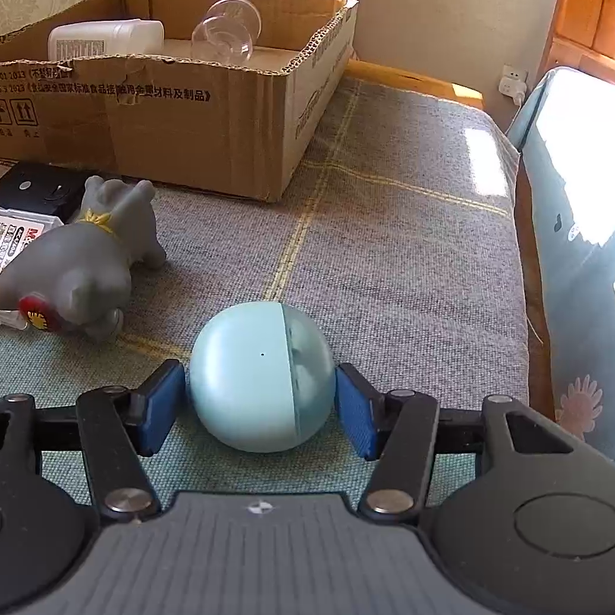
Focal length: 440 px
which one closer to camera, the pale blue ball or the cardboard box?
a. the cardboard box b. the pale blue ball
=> b.
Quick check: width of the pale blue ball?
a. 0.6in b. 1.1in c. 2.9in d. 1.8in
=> d.
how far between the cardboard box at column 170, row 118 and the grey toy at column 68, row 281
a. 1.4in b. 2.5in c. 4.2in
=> c.
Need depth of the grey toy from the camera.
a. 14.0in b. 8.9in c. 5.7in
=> c.
